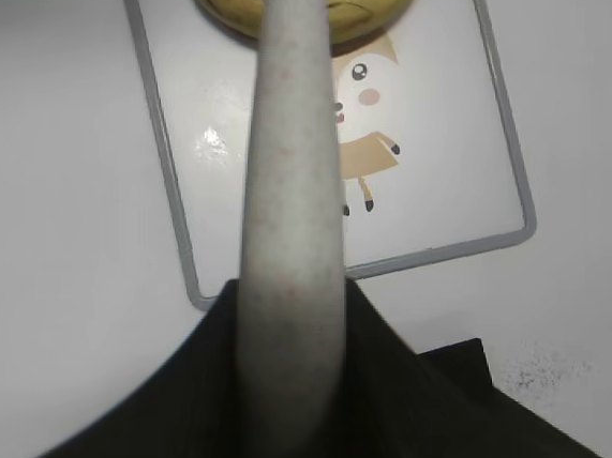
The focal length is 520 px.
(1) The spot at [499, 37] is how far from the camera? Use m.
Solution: 0.338 m
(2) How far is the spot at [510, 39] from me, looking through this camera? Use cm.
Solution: 33.9 cm
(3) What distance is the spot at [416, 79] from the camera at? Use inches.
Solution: 13.1 in
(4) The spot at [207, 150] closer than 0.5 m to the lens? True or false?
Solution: True
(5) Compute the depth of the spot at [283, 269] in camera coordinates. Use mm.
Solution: 90 mm
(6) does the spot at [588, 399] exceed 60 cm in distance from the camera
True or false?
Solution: False
